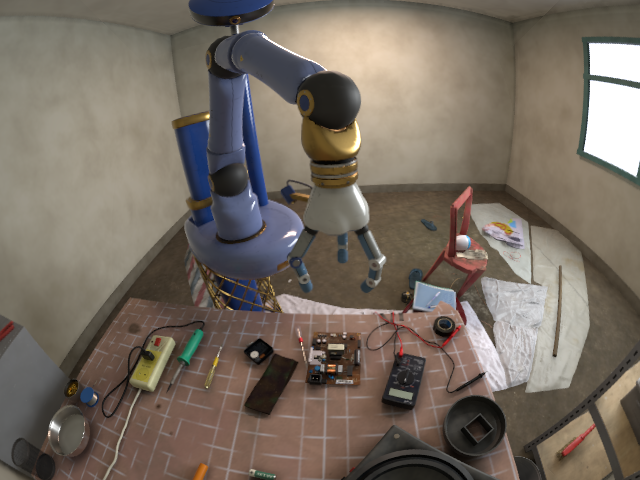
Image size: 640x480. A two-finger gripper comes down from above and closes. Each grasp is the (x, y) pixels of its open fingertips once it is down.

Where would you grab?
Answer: [[385, 374], [424, 384]]

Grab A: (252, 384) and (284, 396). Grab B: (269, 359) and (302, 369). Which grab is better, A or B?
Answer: A

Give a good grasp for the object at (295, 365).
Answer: [[254, 378], [288, 390]]

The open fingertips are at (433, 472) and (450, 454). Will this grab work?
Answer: No

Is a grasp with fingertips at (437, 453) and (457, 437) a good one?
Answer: Yes

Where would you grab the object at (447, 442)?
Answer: [[443, 457], [458, 440]]

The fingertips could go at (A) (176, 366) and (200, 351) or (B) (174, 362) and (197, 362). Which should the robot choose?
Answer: B

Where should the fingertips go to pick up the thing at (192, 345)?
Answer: [[178, 354], [201, 356]]

